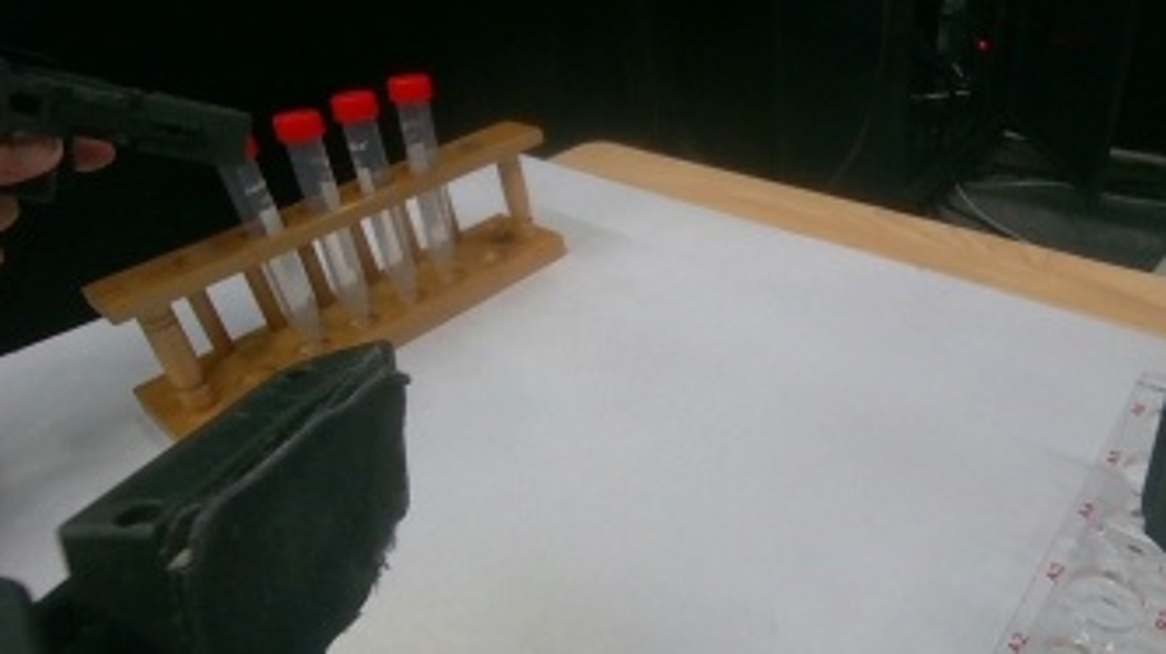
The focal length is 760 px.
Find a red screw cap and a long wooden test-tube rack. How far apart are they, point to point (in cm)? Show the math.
Red screw cap: pixel (411, 89), depth ≈ 39.6 cm
Long wooden test-tube rack: pixel (502, 250), depth ≈ 48.2 cm
Difference across the image ≈ 8.0 cm
Depth difference = 48.2 - 39.6 = 8.6 cm
Distance = √(difference across the image² + depth difference²) = √(8.0² + 8.6²) = 11.7 cm
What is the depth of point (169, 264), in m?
0.34
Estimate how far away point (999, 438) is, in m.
0.32
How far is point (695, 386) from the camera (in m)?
0.37
